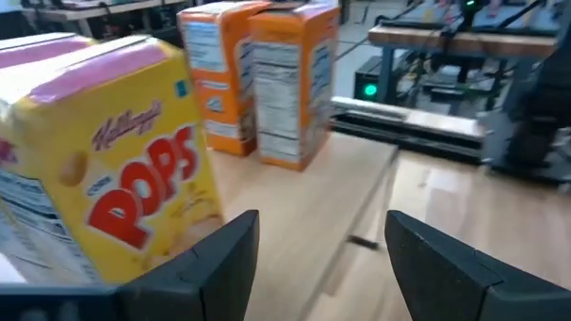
Does the orange box at pixel (293, 32) lie left or right of the jaws? Left.
Must the end effector translate rightward to align with the yellow box at pixel (105, 186)? No.
Along the approach vector, what's the offset from the TCP to the orange box at pixel (293, 32) (centimeters)? 12.1 cm.
